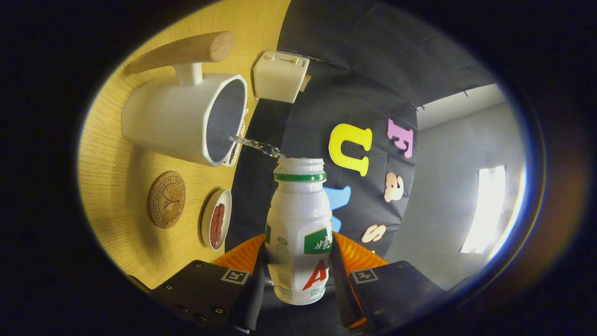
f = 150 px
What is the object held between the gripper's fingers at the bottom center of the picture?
A white bottle
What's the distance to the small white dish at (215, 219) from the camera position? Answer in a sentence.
As far as I can tell, the small white dish at (215, 219) is 33.1 cm from the camera.
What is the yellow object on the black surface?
A letter U
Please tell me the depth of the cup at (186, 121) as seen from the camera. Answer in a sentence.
From where the picture was taken, the cup at (186, 121) is about 6.3 cm away.
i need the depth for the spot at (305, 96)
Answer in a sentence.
The spot at (305, 96) appears at a camera distance of 77.0 cm.
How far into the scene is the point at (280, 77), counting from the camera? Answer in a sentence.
Measured from the camera, the point at (280, 77) is 35.9 cm away.
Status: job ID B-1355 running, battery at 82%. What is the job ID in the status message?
The job ID is B-1355.
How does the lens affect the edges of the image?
The view is a distorted, fisheye-like image with dark edges around it.
